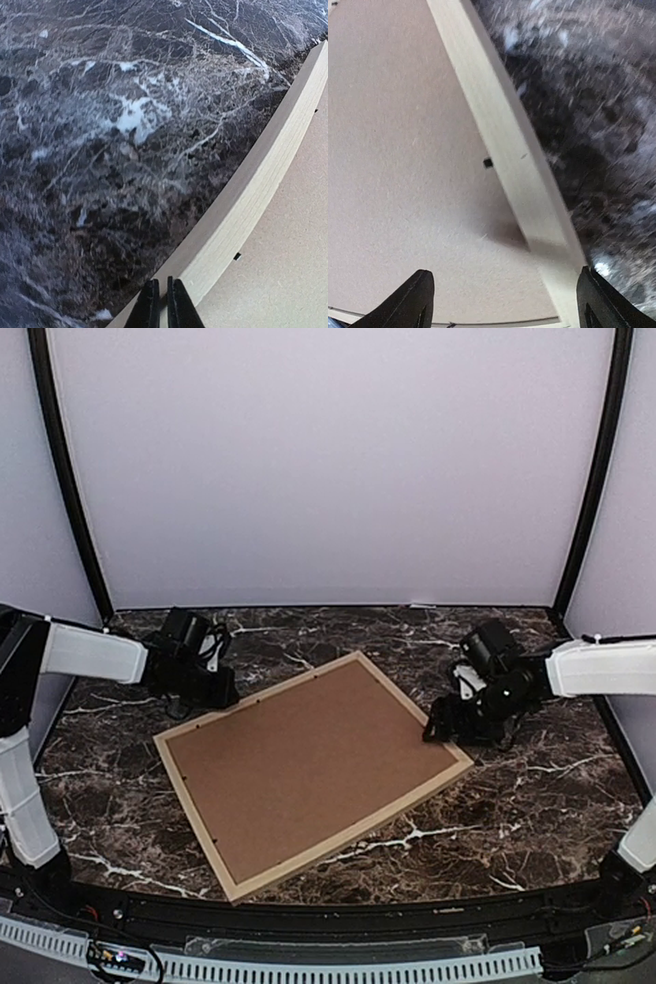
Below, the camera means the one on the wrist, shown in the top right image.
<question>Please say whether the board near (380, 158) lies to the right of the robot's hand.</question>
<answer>No</answer>
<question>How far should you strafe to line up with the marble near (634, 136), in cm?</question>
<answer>right: 6</answer>
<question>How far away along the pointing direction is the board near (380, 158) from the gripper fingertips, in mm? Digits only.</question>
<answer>82</answer>
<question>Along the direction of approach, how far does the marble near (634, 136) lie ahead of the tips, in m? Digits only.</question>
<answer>0.04</answer>
